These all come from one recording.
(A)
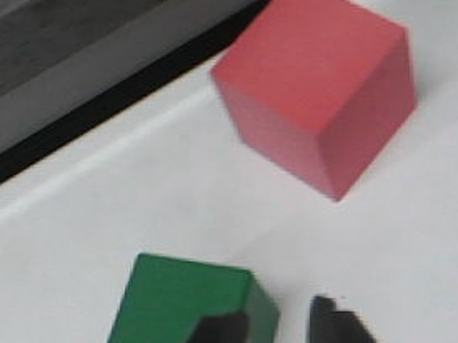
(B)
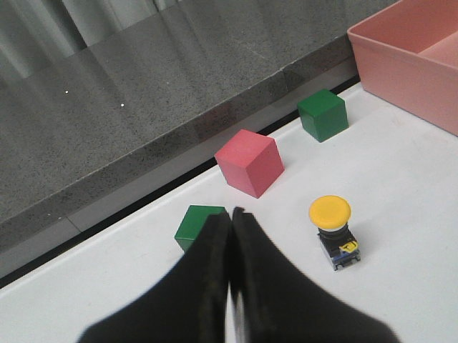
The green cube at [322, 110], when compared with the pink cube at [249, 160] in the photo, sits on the right.
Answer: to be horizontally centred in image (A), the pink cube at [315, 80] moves left.
